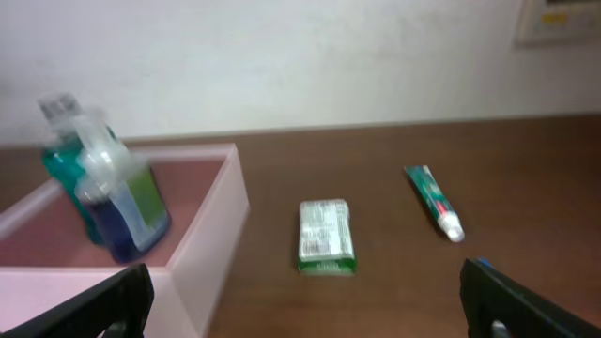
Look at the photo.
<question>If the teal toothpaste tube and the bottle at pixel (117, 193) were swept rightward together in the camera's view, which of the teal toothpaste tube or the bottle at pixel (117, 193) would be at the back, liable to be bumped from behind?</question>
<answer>The bottle</answer>
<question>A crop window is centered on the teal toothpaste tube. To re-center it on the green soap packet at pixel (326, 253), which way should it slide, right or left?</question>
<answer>Left</answer>
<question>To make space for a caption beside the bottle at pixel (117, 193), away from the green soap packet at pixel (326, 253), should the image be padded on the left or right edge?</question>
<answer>Left</answer>
